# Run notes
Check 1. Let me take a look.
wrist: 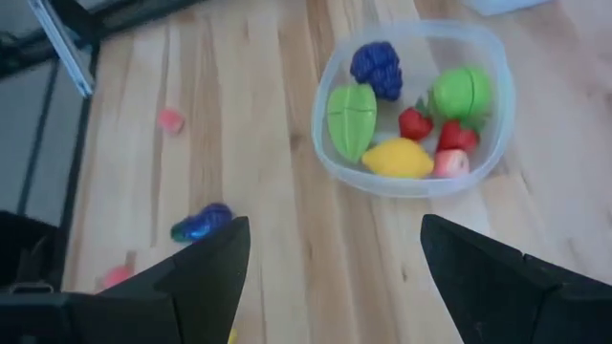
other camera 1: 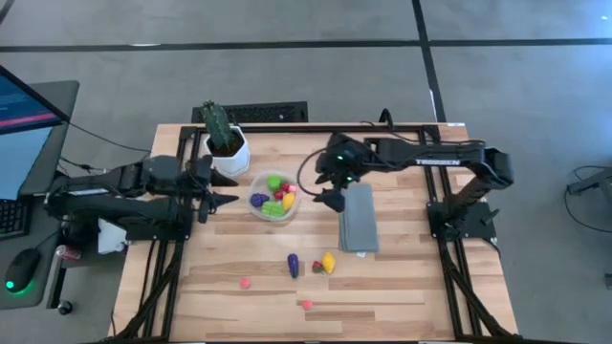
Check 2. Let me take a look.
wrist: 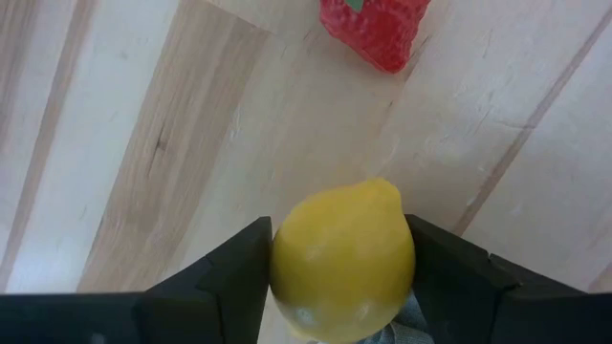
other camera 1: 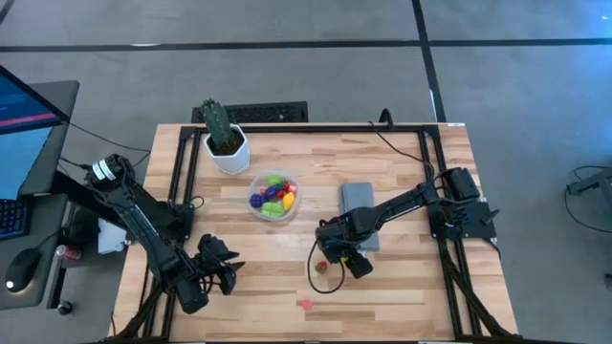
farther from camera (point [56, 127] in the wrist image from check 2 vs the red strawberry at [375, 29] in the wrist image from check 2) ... point [56, 127] in the wrist image from check 2
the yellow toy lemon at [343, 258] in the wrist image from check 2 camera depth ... 8.1 cm
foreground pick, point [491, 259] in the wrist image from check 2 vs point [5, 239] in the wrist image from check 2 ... point [491, 259] in the wrist image from check 2
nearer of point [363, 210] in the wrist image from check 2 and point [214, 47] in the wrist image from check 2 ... point [363, 210] in the wrist image from check 2
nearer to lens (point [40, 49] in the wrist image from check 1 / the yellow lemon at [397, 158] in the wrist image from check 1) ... the yellow lemon at [397, 158] in the wrist image from check 1
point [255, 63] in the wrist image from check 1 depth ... 41.3 cm
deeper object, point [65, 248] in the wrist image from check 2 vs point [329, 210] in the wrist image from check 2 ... point [65, 248] in the wrist image from check 2
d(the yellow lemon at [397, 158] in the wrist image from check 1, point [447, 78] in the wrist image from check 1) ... 8.8 cm
